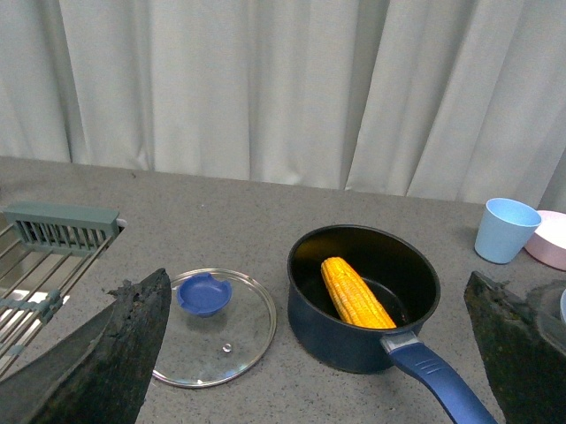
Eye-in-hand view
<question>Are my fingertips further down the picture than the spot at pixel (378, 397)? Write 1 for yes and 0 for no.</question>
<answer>0.</answer>
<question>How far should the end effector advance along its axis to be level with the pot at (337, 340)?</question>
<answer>Close to 0.163 metres.</answer>
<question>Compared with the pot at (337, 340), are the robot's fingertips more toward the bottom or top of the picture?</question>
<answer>The robot's fingertips are closer to the top edge than the pot at (337, 340).</answer>
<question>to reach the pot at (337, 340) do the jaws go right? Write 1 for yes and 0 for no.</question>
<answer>1</answer>
